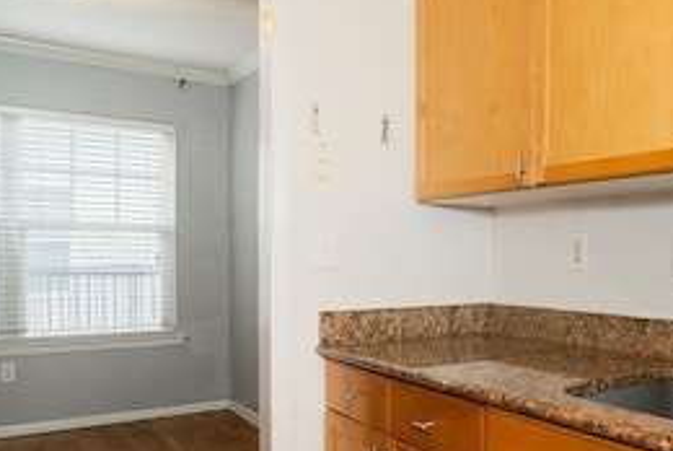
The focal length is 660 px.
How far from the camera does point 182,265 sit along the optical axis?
518 centimetres

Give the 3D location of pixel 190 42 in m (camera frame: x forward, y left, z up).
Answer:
(4.65, 0.87, 1.18)

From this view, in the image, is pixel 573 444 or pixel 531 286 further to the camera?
pixel 531 286

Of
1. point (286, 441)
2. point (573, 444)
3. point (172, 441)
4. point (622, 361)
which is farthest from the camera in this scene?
point (172, 441)

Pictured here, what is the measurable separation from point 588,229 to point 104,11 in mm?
3258

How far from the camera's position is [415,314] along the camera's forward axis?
7.61 ft

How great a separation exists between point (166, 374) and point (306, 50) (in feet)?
11.7

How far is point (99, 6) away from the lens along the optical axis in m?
4.13

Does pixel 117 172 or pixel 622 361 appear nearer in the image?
pixel 622 361

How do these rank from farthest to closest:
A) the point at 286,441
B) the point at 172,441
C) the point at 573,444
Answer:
the point at 172,441 → the point at 286,441 → the point at 573,444

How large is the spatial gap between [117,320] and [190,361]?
0.58 metres

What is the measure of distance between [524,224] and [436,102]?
0.53 metres

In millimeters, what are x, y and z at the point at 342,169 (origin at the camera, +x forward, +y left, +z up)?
(2244, -45, 182)

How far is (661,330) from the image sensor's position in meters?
1.70

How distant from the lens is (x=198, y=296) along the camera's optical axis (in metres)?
5.24

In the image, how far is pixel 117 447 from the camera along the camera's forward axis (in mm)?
4470

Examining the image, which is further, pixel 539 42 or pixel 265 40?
pixel 265 40

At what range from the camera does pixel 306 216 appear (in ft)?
7.17

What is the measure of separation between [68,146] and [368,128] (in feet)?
10.7

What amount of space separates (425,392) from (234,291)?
378cm

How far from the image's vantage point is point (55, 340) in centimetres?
493

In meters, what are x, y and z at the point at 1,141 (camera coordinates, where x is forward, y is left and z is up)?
(4.83, 2.04, 0.52)

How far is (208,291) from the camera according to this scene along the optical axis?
527 centimetres
